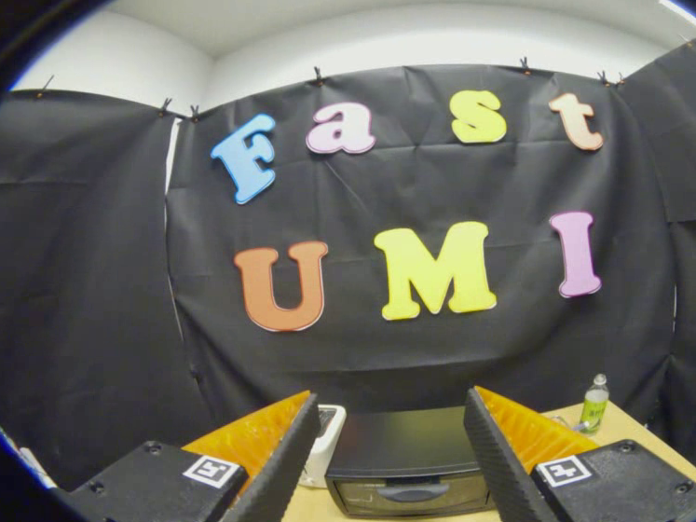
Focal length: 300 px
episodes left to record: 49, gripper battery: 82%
> Can you tell how much farther the camera is from the surface at x=641, y=258 than from the toaster oven located at x=407, y=470? Give it in mm.
301
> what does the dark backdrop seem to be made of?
fabric or thin sheeting
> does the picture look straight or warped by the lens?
warped, like a fisheye lens
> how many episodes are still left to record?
49 episodes
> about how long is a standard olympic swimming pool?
50 meters
> how far between the surface at x=267, y=237 and the surface at x=411, y=469
Give it in mm.
828
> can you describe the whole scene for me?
a gripper with two orange-backed fingers is pointed at a light wooden table with a dark oven-like appliance, a white object and a small bottle on it. behind it, a black backdrop is clipped up in front of a white wall, with colorful cutout letters spelling "fast umi".
> How far are the toaster oven located at x=407, y=470 and the surface at x=582, y=150 from each other? Give it in mm.
1182
